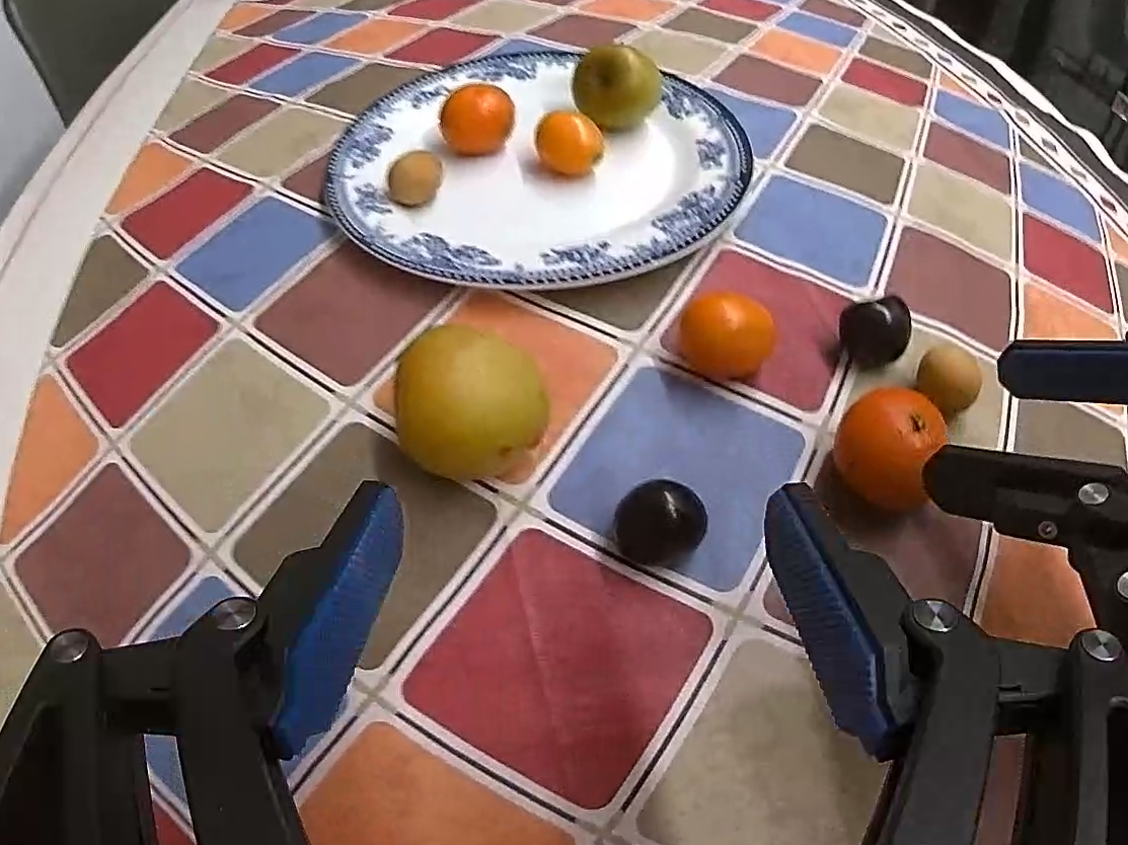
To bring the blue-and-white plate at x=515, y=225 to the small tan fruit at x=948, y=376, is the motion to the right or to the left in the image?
right
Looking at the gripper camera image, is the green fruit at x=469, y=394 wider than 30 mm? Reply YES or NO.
YES
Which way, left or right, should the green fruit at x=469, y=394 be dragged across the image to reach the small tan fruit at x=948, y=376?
right
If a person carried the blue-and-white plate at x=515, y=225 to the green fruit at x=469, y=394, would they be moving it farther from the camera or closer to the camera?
closer
